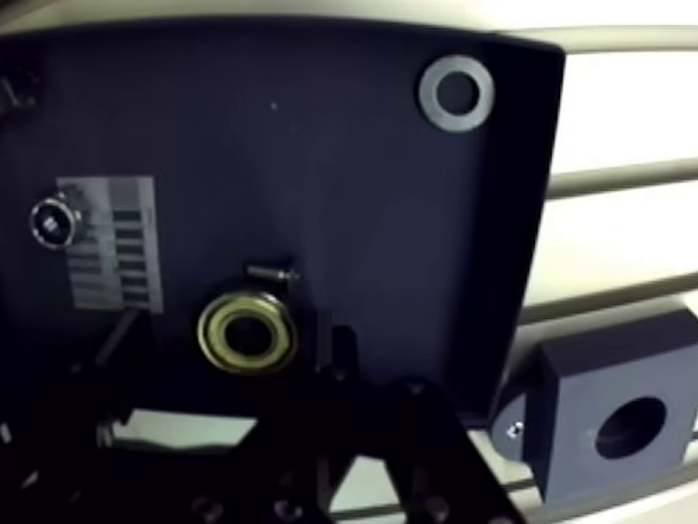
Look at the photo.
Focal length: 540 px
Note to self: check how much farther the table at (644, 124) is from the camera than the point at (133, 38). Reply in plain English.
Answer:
By about 22mm.
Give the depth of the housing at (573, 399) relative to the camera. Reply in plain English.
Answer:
Depth: 183mm.
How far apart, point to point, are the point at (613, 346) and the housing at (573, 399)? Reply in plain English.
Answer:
About 27mm.
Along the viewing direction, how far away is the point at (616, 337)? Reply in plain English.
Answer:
The camera is 191mm from the point at (616, 337).
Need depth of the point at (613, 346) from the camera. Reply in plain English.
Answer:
It's 187mm away.
